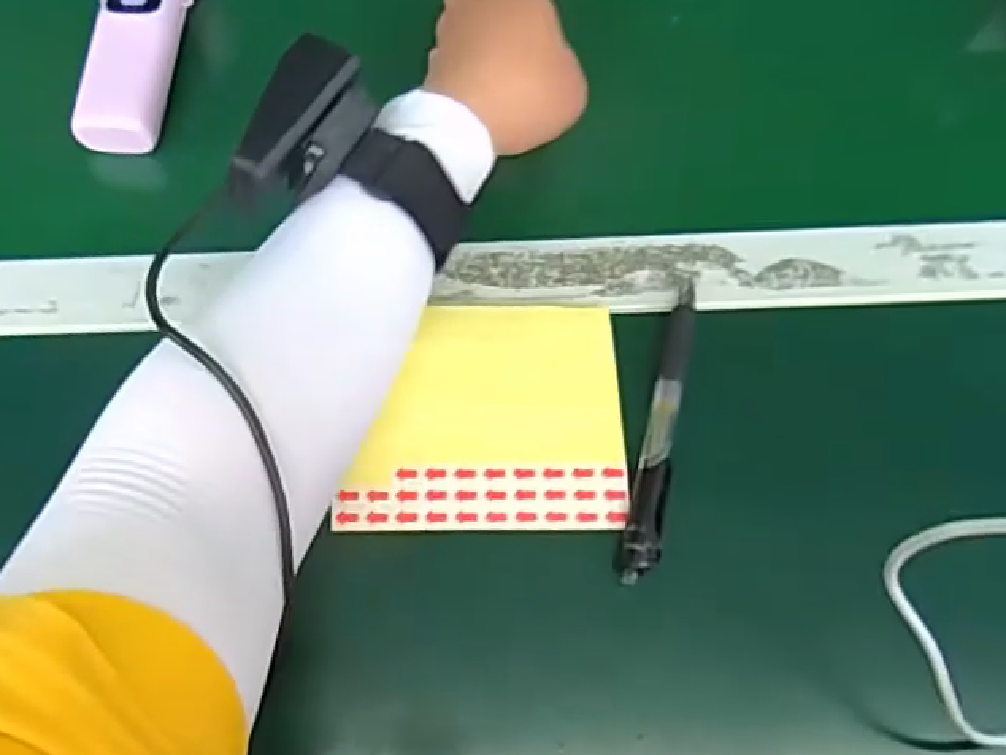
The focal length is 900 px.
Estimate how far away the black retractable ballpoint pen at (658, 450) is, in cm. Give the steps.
Edges: (685, 279), (635, 584)
Physical size across the view ≈ 13.0 cm
Size in the image = √((685 − 635)² + (584 − 279)²) = 309 px
Distance = focal length × physical size ÷ size in the image = 900 × 13.0 ÷ 309 = 37.9 cm
